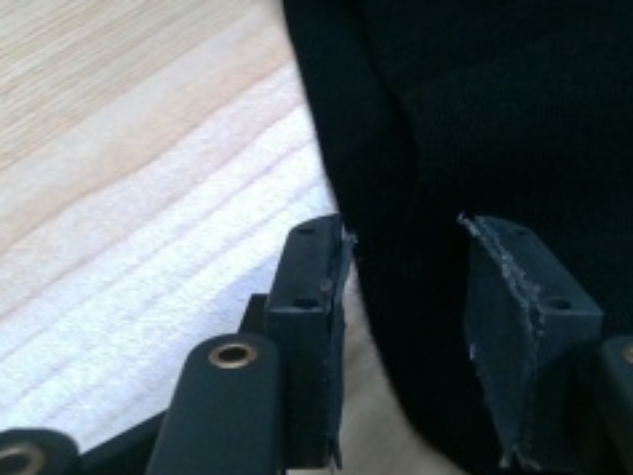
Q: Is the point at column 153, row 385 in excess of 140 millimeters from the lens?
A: No.
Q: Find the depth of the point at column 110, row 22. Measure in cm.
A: From where the picture was taken, the point at column 110, row 22 is about 14.6 centimeters away.
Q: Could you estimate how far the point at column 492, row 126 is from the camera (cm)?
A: From the viewpoint of this photo, the point at column 492, row 126 is 10.3 centimeters away.
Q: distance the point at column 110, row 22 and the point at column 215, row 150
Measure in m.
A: The distance separating the point at column 110, row 22 and the point at column 215, row 150 is roughly 0.048 meters.
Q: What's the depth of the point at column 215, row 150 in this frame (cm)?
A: Looking through the camera, the point at column 215, row 150 is about 12.9 centimeters away.
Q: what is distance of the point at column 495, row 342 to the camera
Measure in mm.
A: The depth of the point at column 495, row 342 is 83 millimeters.
